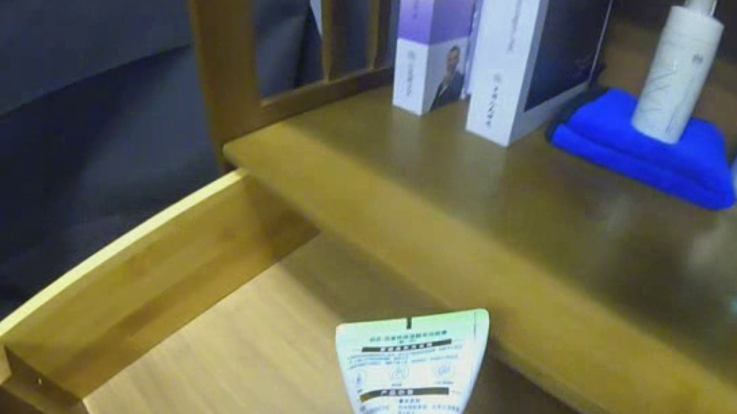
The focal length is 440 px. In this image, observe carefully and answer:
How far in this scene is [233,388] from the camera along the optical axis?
0.26 metres

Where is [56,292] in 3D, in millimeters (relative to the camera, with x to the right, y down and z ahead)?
(-195, 50, 219)

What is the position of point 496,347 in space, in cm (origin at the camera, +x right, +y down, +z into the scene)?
(5.1, 6.4, 16.6)

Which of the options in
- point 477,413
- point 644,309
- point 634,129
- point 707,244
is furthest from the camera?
point 634,129

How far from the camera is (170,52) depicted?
2.306ft

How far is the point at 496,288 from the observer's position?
18.7cm

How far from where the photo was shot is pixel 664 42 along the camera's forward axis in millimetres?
247

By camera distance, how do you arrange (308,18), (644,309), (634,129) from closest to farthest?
(644,309) < (634,129) < (308,18)

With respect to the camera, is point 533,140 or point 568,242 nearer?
point 568,242

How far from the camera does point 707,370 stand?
5.48 inches

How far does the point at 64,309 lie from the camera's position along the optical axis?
22.2cm

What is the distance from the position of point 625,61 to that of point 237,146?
34.8 centimetres

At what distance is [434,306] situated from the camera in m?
0.19

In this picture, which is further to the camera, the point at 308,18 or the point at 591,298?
the point at 308,18

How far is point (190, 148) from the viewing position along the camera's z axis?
0.82 m

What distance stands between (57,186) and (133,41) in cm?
33.3

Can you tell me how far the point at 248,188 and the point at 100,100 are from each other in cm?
59.9

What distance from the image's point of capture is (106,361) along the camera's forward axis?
0.26m

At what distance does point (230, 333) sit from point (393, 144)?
0.19 meters

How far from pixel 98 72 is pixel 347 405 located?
0.75 meters

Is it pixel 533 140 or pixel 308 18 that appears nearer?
pixel 533 140

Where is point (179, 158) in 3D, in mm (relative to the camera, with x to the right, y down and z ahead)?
(-371, -118, 815)

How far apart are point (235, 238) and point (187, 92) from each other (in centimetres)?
58.2
